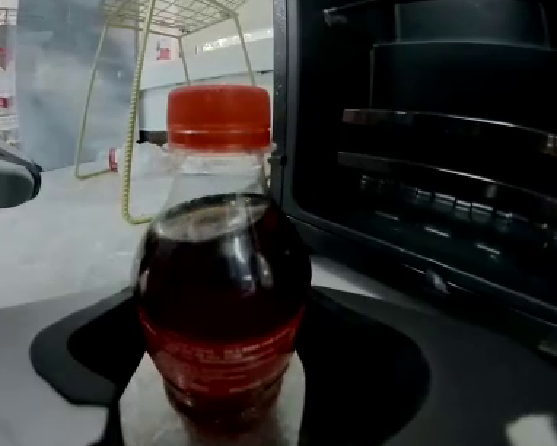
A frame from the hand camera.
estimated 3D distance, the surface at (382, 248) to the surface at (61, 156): 955 mm
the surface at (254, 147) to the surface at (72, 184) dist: 637 mm
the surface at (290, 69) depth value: 184 mm
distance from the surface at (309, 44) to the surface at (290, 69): 33 mm
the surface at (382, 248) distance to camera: 186 mm
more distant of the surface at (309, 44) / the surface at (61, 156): The surface at (61, 156)
